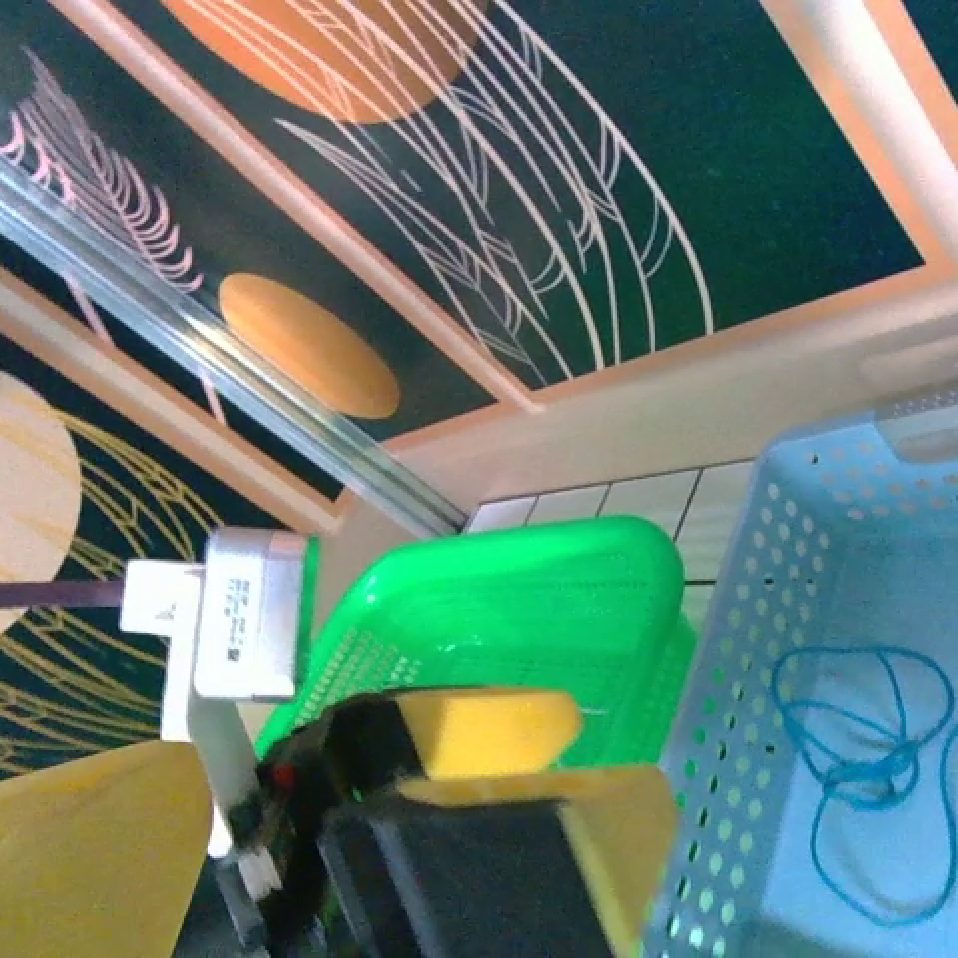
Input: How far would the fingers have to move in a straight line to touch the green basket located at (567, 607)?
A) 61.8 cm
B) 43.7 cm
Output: B
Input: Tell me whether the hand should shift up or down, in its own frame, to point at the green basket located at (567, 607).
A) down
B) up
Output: A
